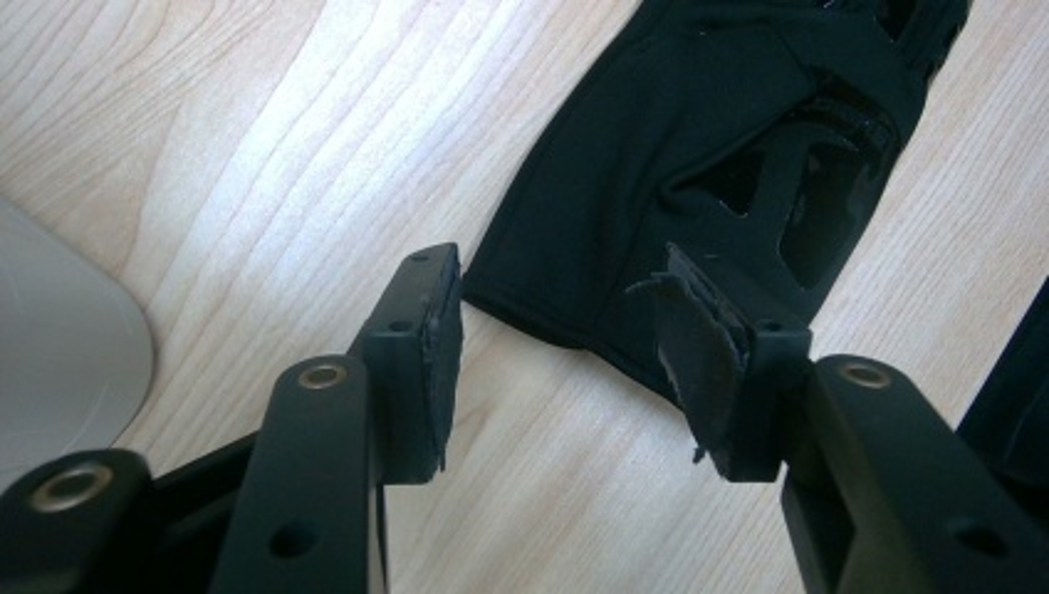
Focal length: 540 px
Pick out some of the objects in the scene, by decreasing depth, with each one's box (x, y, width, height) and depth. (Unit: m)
1. black fabric piece: [465, 0, 502, 398], 0.161 m
2. white plastic object: [0, 198, 153, 295], 0.119 m

